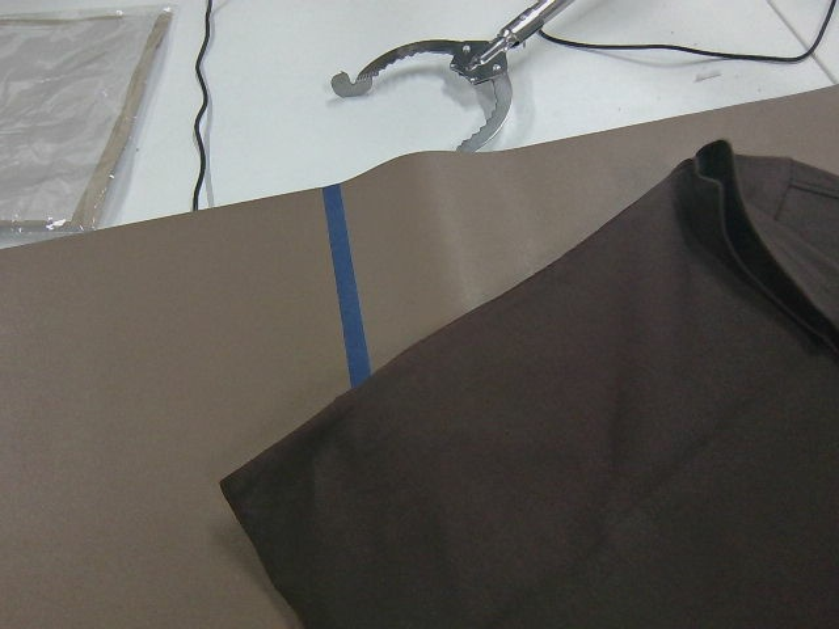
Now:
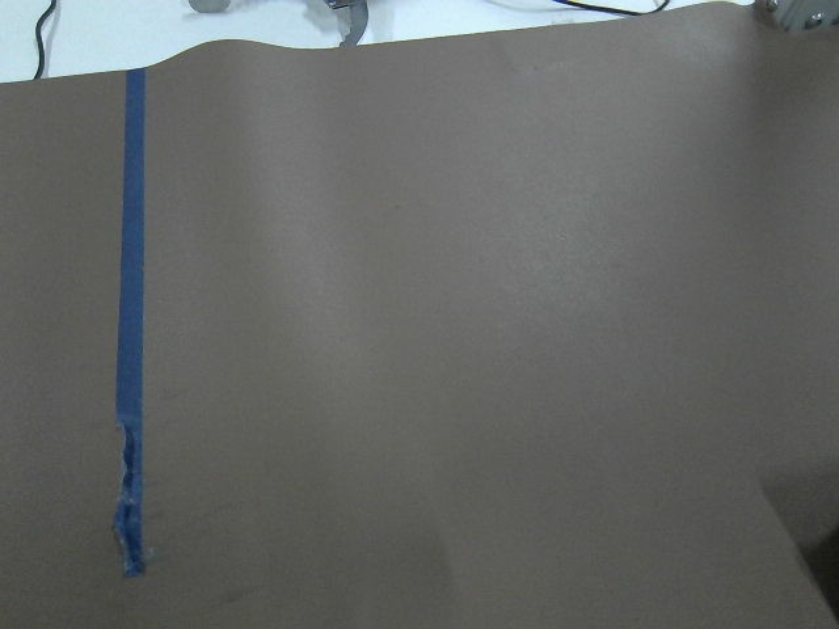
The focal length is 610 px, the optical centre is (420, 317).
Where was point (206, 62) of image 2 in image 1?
[398, 174]
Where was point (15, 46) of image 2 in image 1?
[176, 144]
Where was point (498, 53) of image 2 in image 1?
[686, 142]
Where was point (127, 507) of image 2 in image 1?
out of view
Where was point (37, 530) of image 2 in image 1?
out of view
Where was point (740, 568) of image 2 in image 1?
out of view
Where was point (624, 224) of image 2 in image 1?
out of view
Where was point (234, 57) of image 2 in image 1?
[424, 167]
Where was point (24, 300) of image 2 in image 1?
[266, 434]
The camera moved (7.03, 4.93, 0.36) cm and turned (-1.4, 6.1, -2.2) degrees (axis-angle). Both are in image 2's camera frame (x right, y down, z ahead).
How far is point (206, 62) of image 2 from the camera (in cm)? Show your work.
In image 1: (398, 174)
Lens distortion: small
With the camera's turn undone = (398, 174) rotated by (1.4, -6.1, 2.2) degrees = (338, 155)
Parallax in x = 338 - 206 = 132 px
Pixels from centre = 338 - 420 = -82 px
Depth = (focal length * move right - pixels from centre * move ahead) / parallax = (610 * 7.03 - (-82) * 0.36) / 132 = (4288.3 - (-29.52)) / 132 = 4317.82 / 132 = 32.7 cm
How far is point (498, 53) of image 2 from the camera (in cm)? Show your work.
In image 1: (686, 142)
Lens distortion: small
With the camera's turn undone = (686, 142) rotated by (1.4, -6.1, 2.2) degrees = (620, 142)
Parallax in x = 620 - 498 = 122 px
Pixels from centre = 620 - 420 = 200 px
Depth = (focal length * move right - pixels from centre * move ahead) / parallax = (610 * 7.03 - 200 * 0.36) / 122 = (4288.3 - 72) / 122 = 4216.3 / 122 = 34.6 cm
